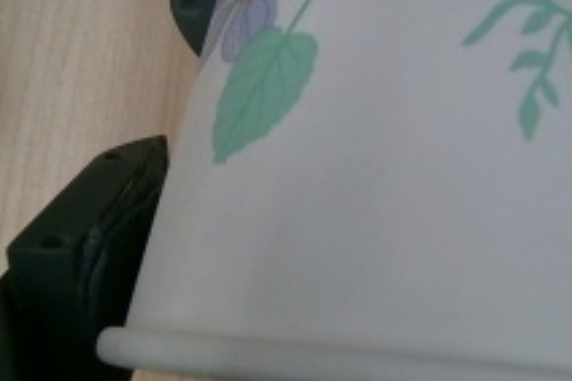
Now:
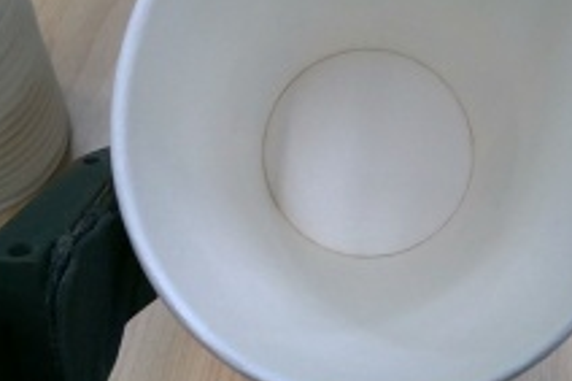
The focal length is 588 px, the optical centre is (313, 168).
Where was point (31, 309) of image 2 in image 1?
on the gripper
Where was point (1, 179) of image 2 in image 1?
out of view
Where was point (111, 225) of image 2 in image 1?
on the gripper
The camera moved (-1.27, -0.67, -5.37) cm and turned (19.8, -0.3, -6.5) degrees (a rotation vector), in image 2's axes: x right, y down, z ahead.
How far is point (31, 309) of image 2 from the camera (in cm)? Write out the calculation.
In image 1: it moves with the camera, so can't triangulate
Estimated depth ≈ 6.6 cm
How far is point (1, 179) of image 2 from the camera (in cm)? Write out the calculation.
In image 1: out of view, so can't triangulate
Estimated depth ≈ 19.8 cm
